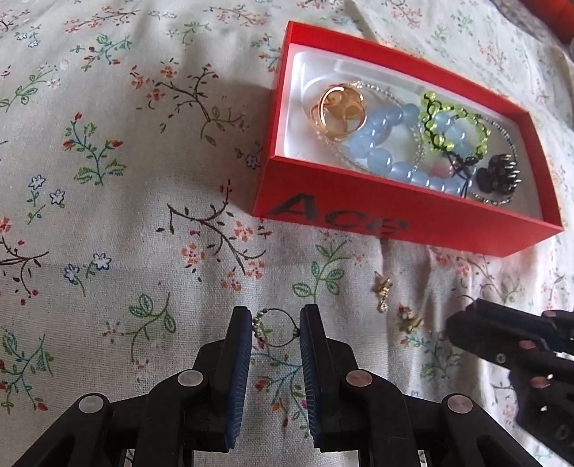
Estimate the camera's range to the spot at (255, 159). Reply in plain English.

Looks like 0.174 m.

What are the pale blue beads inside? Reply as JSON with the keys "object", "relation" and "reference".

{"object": "pale blue beads", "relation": "in", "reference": "red box"}

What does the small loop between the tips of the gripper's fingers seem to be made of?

Silver-coloured metal

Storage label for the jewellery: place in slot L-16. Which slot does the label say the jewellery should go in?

The jewellery should go in slot L-16.

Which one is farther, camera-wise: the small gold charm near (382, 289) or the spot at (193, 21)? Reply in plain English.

The spot at (193, 21), it's more distant.

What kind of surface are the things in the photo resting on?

They are resting on a pale cloth printed with small flowers and leafy sprigs.

